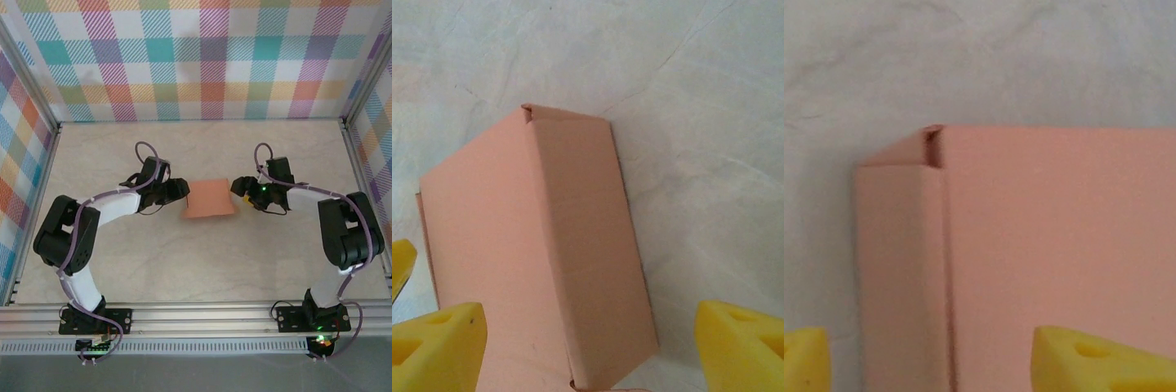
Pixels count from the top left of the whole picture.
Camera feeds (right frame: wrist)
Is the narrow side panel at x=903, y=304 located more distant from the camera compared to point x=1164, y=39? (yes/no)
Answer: no
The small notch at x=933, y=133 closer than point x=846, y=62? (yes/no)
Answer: yes
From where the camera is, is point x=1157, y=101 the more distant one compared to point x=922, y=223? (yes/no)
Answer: yes
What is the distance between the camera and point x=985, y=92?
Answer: roughly 174 mm
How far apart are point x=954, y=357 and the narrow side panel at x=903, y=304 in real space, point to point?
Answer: roughly 18 mm
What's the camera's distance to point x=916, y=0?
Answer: roughly 155 mm
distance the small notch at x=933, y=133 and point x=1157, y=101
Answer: roughly 166 mm
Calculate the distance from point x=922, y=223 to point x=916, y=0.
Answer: roughly 84 mm
